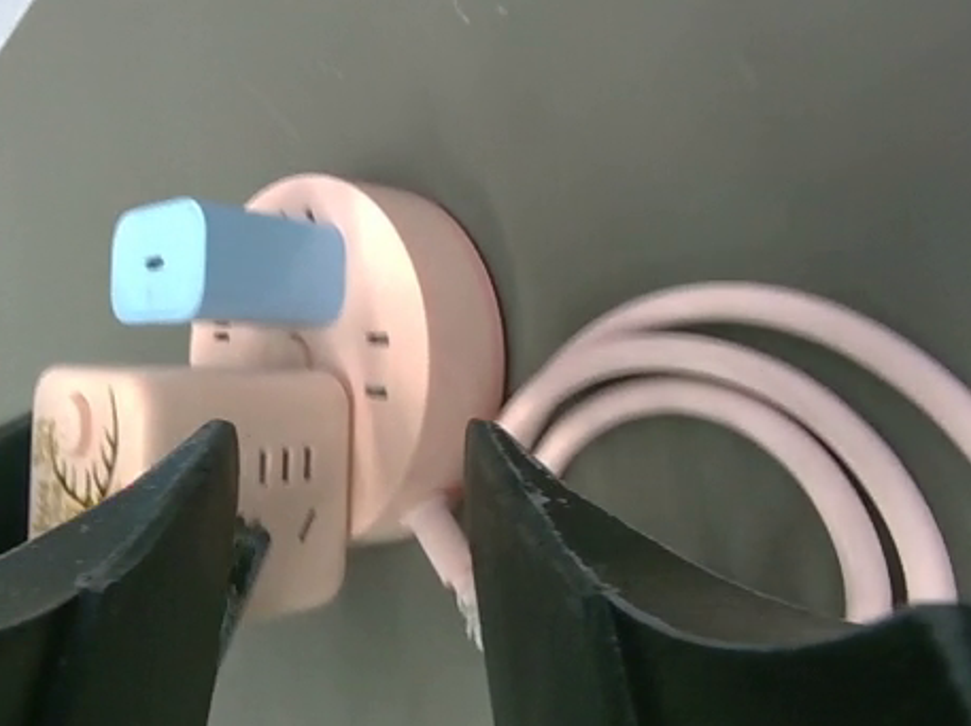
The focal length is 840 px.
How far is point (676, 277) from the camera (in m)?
0.179
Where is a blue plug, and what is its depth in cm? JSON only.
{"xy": [194, 260], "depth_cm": 18.7}
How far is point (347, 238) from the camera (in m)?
0.211
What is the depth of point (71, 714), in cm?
6.5
